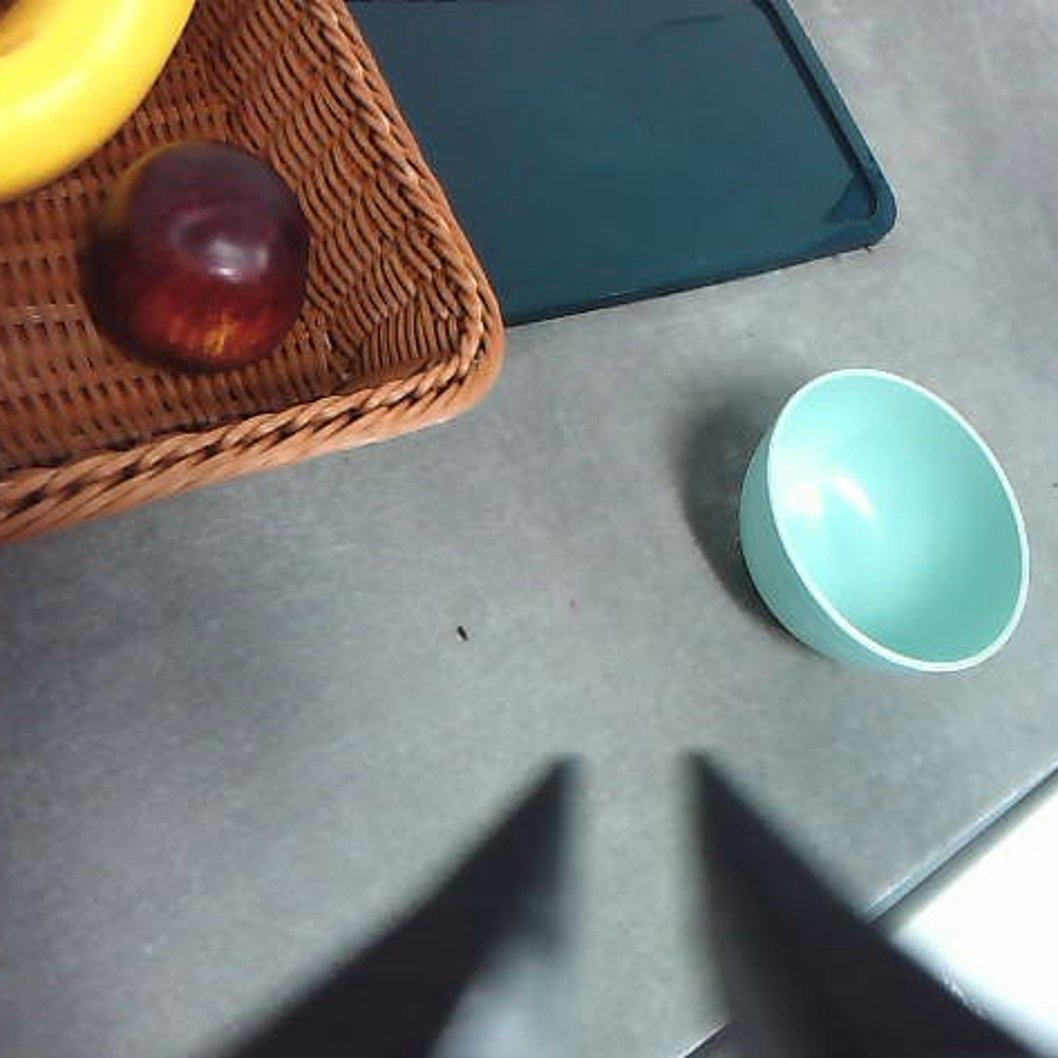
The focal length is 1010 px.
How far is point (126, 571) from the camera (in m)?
0.302
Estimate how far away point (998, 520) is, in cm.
41.3
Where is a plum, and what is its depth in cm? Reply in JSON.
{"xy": [204, 251], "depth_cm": 27.6}
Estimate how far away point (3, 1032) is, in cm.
25.2
